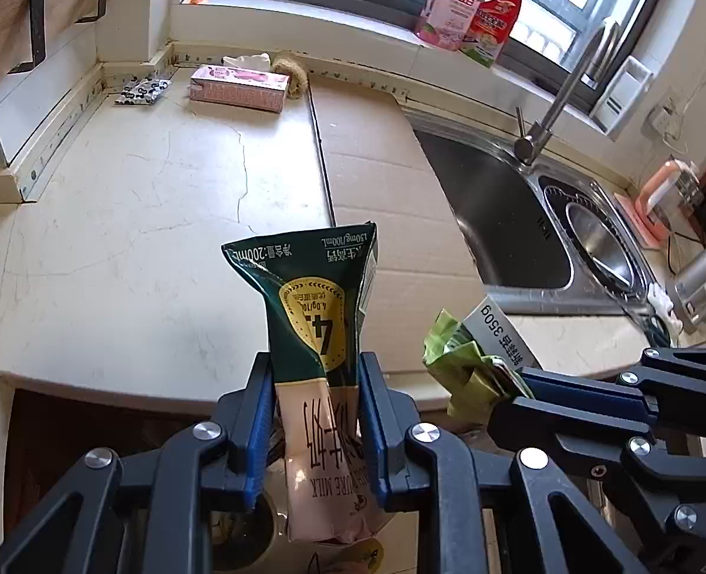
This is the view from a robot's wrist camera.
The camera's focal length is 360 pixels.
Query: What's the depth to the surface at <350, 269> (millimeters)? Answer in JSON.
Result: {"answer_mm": 113}
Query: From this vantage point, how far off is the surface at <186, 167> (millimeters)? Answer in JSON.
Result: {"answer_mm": 306}
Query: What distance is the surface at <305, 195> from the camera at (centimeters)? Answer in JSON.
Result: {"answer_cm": 33.4}
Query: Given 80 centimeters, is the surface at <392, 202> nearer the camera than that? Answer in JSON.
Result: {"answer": true}
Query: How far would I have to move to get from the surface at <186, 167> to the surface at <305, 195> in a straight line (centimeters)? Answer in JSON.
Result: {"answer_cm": 11.9}
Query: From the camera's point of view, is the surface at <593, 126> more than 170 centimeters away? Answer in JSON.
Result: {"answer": false}
